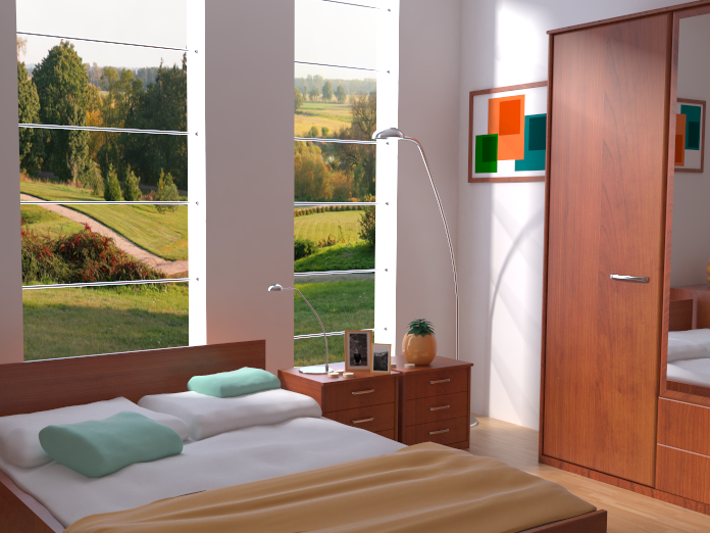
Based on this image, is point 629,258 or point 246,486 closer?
point 246,486

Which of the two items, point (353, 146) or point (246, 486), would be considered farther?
point (353, 146)

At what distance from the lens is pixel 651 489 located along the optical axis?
382 cm

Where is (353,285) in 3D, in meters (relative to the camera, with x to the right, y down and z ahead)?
(-0.01, 0.15, 6.96)

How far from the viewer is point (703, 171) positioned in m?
3.58

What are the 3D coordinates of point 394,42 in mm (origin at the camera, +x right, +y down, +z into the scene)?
(215, -1236, 5030)

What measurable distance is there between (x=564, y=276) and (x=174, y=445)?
1941 millimetres

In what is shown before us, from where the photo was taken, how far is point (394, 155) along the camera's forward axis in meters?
5.06

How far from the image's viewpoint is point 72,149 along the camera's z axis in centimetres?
603

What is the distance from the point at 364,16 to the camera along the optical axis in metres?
6.84

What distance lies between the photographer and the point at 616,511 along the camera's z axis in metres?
3.64

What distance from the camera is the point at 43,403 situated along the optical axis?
3.67 meters

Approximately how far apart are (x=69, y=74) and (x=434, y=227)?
8.86ft

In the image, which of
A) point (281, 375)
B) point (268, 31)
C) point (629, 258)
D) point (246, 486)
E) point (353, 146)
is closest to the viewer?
point (246, 486)

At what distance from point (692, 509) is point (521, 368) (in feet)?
4.75

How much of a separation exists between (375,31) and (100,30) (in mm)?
2050

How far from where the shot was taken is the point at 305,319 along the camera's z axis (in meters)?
6.87

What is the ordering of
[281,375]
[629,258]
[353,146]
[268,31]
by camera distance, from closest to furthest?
1. [629,258]
2. [281,375]
3. [268,31]
4. [353,146]

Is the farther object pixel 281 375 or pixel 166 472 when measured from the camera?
pixel 281 375

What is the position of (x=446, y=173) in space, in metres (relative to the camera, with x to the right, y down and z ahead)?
(0.52, -0.54, 5.27)

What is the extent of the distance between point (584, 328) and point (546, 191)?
2.12 ft

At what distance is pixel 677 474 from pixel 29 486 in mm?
2510

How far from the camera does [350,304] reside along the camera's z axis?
697cm
